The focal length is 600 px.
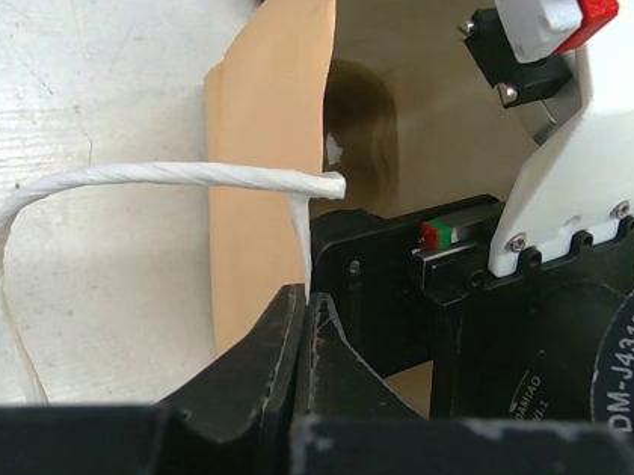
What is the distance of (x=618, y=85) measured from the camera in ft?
0.422

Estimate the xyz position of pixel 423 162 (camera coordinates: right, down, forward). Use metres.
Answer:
(0.062, -0.044, 0.344)

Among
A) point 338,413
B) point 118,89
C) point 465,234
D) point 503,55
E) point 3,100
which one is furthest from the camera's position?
point 118,89

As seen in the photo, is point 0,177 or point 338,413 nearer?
point 338,413

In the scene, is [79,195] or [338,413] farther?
[79,195]

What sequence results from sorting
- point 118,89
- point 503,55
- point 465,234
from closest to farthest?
1. point 503,55
2. point 465,234
3. point 118,89

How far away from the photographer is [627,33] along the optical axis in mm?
134

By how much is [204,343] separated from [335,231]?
0.858 feet

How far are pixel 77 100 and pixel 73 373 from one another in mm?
164

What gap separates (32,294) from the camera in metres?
0.346

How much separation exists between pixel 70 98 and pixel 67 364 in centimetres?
15.8

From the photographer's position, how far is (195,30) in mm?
388

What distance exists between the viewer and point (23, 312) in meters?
0.344

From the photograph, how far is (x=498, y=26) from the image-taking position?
137mm

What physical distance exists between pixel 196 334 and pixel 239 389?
317mm

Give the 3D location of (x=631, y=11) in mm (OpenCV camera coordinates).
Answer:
(74, -53, 136)

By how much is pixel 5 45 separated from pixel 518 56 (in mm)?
311

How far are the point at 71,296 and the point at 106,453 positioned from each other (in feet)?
1.153

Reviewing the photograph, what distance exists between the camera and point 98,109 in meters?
0.361

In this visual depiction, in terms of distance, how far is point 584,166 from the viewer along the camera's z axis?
143 millimetres

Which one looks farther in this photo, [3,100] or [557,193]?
[3,100]

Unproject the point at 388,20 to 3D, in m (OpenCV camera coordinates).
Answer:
(0.035, -0.106, 0.287)

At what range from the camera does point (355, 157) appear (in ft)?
1.248
